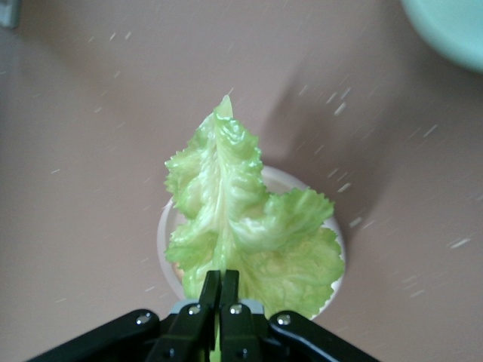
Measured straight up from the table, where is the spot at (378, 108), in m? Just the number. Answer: 0.000
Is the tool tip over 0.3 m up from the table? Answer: No
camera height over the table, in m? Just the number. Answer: 0.290
